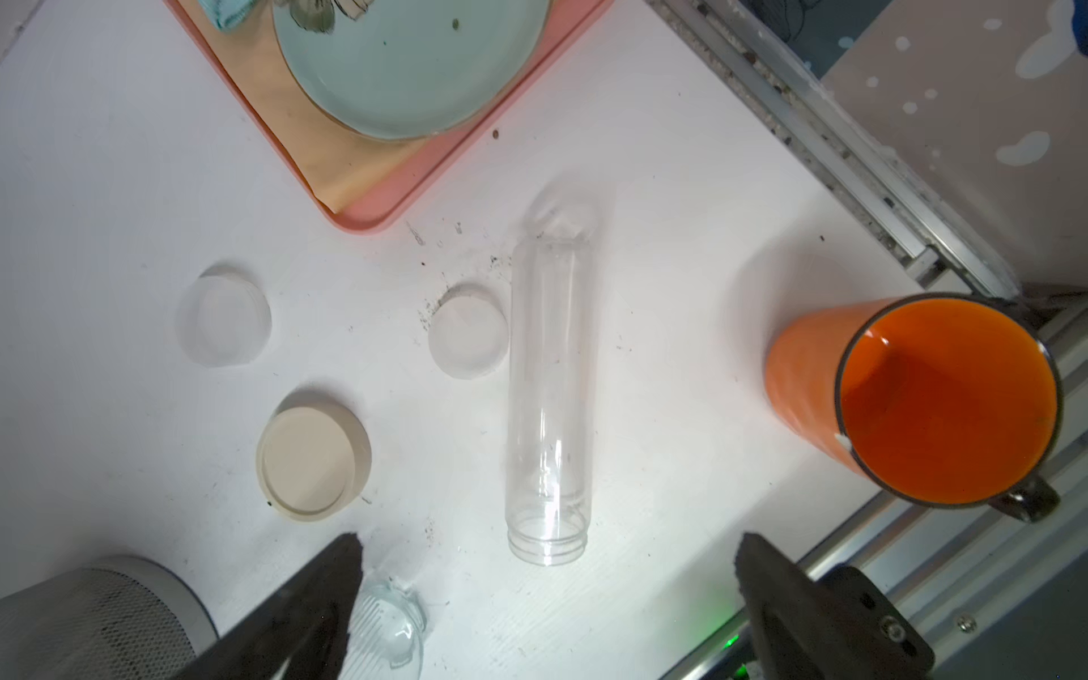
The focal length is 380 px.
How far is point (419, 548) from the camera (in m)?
0.288
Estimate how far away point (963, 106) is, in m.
0.229
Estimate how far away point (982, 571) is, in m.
0.239
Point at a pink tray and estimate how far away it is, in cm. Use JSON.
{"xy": [383, 204], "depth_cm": 28.0}
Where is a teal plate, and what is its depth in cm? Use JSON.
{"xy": [402, 74], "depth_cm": 26.6}
